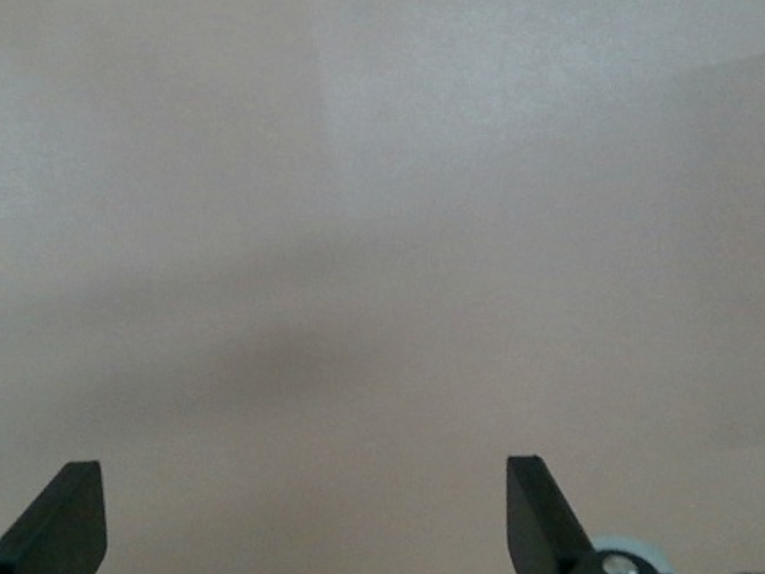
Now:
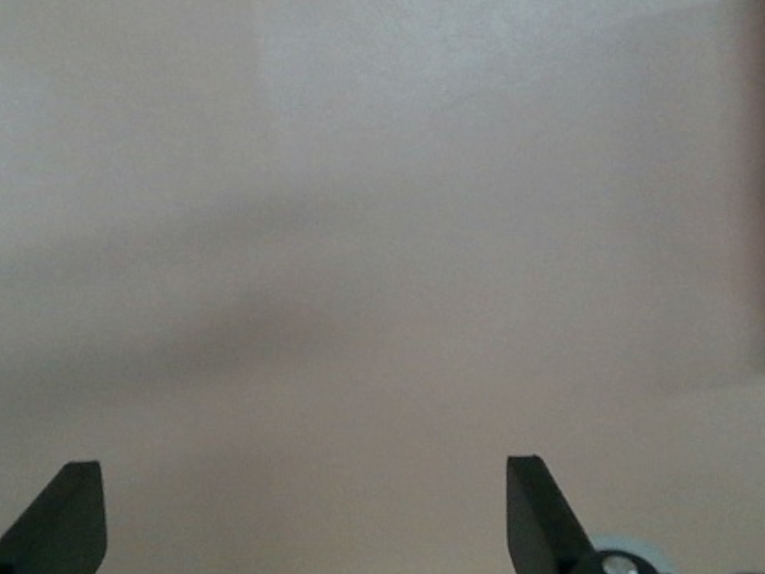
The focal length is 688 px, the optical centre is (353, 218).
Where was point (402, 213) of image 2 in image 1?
[462, 257]
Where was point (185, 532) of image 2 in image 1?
[241, 569]
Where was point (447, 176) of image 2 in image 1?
[506, 221]
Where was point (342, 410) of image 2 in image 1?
[400, 451]
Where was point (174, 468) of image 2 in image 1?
[233, 504]
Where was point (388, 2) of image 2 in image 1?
[450, 54]
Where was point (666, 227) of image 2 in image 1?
[728, 275]
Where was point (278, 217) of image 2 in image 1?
[341, 259]
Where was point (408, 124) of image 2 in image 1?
[468, 171]
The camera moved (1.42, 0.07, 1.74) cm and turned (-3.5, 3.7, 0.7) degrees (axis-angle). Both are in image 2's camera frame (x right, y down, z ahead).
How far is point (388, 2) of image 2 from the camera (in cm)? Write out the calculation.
Same point in image 1: (450, 54)
Lens distortion: small
Corrected for the turn = (450, 54) rotated by (3.5, -3.7, -0.7) degrees = (404, 9)
Shift in x = 404 - 388 = 16 px
Pixels from centre = 404 - 353 = 51 px
Depth = (focal length · move right - pixels from centre · move ahead) / shift = (688 · 1.42 - 51 · 1.74) / 16 = (976.96 - 88.74) / 16 = 888.22 / 16 = 55.5 cm
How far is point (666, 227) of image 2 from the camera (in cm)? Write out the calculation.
Same point in image 1: (728, 275)
Lens distortion: small
Corrected for the turn = (728, 275) rotated by (3.5, -3.7, -0.7) degrees = (672, 228)
Shift in x = 672 - 666 = 6 px, too small to triangulate
Depth by eye ≈ 59.2 cm
